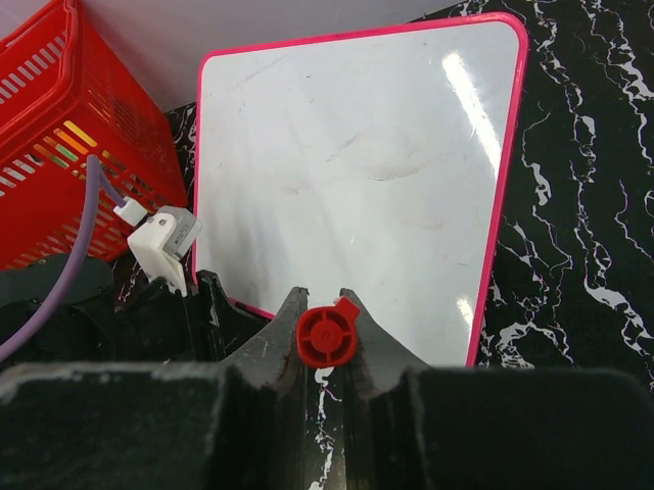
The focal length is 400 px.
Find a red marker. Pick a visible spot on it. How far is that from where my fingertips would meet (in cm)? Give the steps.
Where the fingertips would meet: at (326, 301), depth ~ 14.9 cm
Red marker: at (327, 338), depth ~ 9.3 cm
Ahead = object depth - fingertip depth = 9.3 - 14.9 = -5.6 cm
Right of the fingertips ~ 0.1 cm
Down from the fingertips ~ 0.1 cm
Total distance = sqrt(ahead**2 + right**2 + down**2) = sqrt((-5.6)**2 + 0.1**2 + 0.1**2) = 5.6 cm
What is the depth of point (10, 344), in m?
0.241
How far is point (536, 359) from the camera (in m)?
0.329
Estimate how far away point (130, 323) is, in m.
0.316
